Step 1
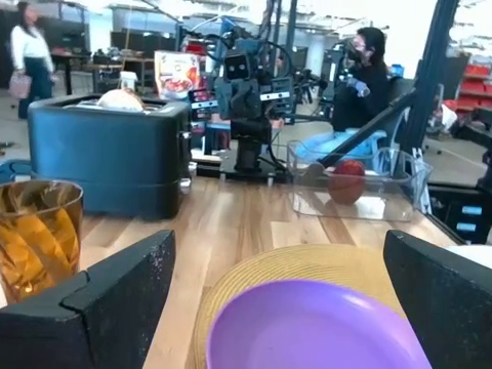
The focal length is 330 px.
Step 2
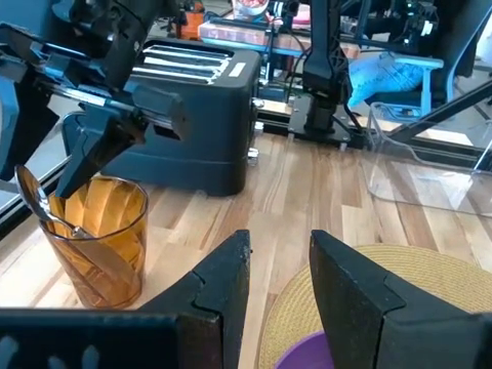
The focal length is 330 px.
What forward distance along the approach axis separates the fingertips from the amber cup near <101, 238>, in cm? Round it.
14
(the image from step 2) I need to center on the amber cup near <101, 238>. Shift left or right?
left
